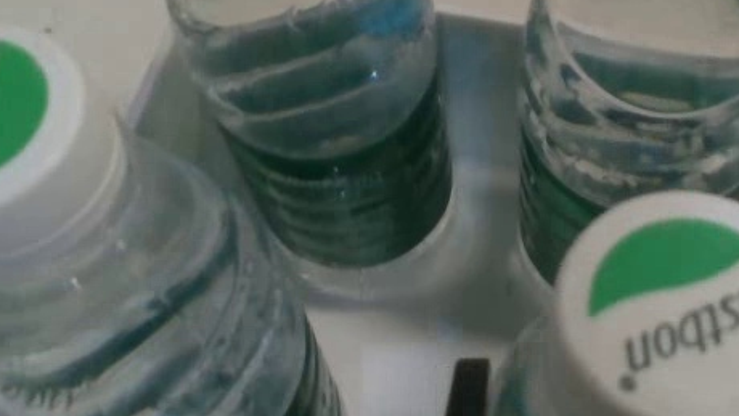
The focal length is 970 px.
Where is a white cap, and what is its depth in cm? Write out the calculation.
Location: (24, 163)
Edges: (24, 31), (24, 254)
Size in the image = 254 - 31 = 223 px
Real size ≈ 3.2 cm
Distance = focal length * real size / size in the image = 970 * 3.2 / 223 = 13.9 cm
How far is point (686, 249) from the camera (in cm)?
12.2
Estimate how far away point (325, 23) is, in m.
0.205
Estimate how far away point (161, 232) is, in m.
0.161
